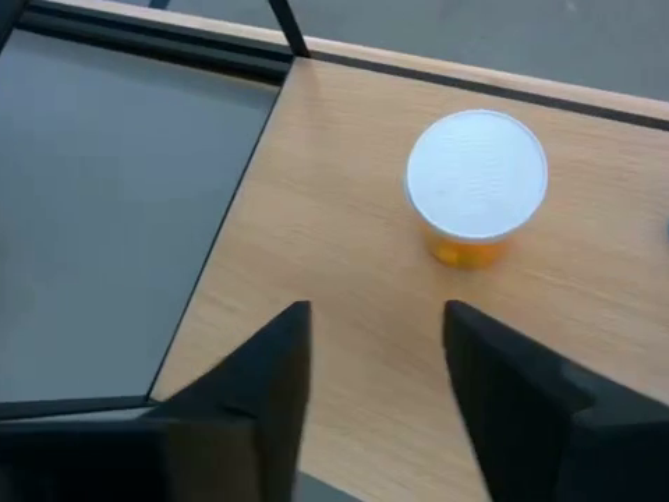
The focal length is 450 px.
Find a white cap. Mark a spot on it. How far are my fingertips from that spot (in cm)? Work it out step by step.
Where the fingertips would meet: at (388, 324), depth ≈ 10.9 cm
White cap: at (478, 166), depth ≈ 14.7 cm
Ahead = object depth − fingertip depth = 14.7 − 10.9 = 3.8 cm
Right of the fingertips ≈ 3.3 cm
Down from the fingertips ≈ -4.5 cm
Straight-line distance = √(ahead² + right² + down²) = √(3.8² + 3.3² + (-4.5)²) = 6.8 cm
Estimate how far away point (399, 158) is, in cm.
22.5
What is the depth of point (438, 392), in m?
0.194
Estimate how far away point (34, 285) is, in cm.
30.8
